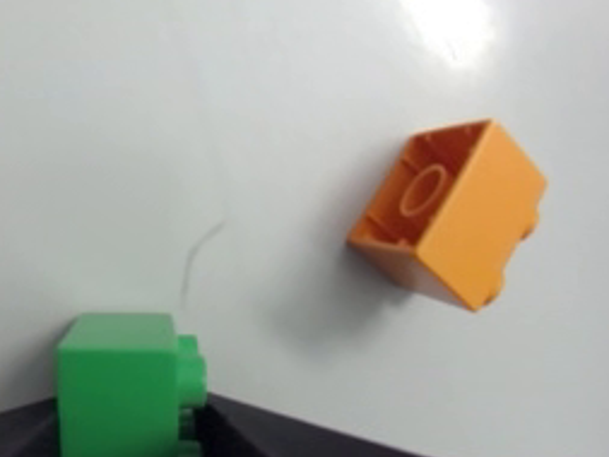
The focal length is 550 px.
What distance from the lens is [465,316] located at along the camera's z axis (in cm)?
13.6

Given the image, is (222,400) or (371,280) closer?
(222,400)

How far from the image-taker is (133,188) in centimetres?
11.0

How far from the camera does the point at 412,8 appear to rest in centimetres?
12.9

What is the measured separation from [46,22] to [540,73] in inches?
5.09

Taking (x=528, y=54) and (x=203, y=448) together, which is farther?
(x=528, y=54)

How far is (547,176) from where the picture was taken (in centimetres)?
14.4

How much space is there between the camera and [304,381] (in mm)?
123

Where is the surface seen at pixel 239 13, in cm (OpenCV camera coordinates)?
(-1.2, -4.8, 11.6)

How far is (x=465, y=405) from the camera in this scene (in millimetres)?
138

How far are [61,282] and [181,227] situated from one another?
0.028 metres

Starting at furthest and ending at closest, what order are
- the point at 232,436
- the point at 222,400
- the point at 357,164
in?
the point at 357,164 > the point at 222,400 > the point at 232,436

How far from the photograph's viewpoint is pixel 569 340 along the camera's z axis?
0.490 ft

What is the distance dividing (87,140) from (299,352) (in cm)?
6.6

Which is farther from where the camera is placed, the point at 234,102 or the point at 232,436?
the point at 234,102

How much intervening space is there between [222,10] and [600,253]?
12.8 centimetres

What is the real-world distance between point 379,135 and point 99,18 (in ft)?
0.223

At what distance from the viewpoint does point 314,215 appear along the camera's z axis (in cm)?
12.2

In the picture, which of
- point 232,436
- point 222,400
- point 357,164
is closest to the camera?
point 232,436

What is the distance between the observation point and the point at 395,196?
0.404ft

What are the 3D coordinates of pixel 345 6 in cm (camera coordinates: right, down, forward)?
(1.2, -5.2, 12.3)

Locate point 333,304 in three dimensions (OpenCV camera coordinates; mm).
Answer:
(7, 17, 124)

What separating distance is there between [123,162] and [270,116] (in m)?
0.033
